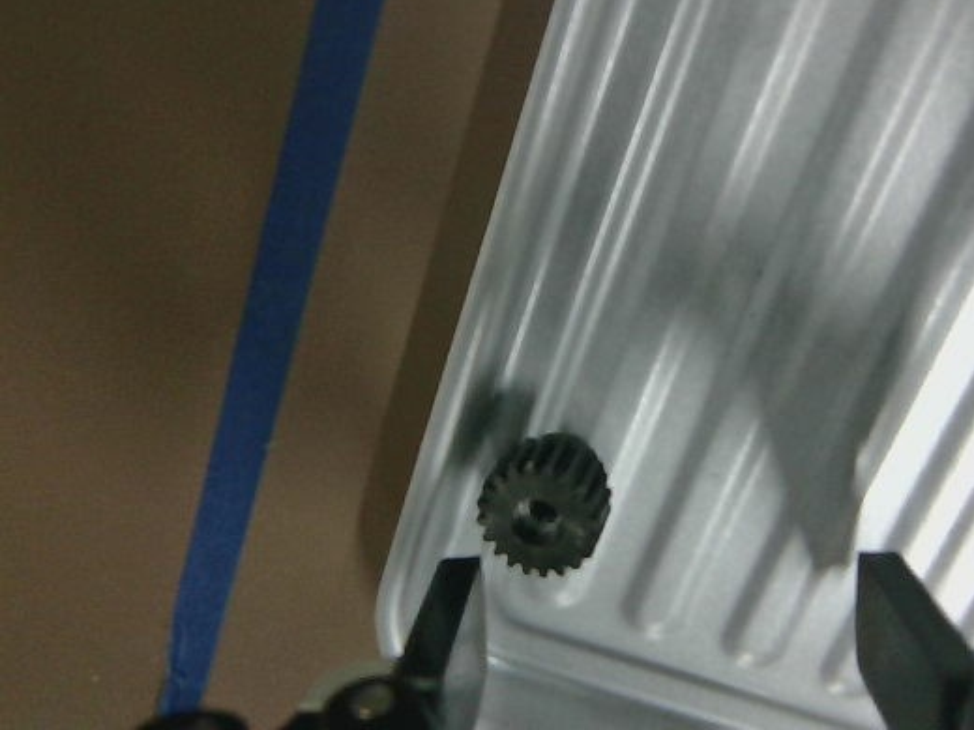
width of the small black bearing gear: 20 millimetres.
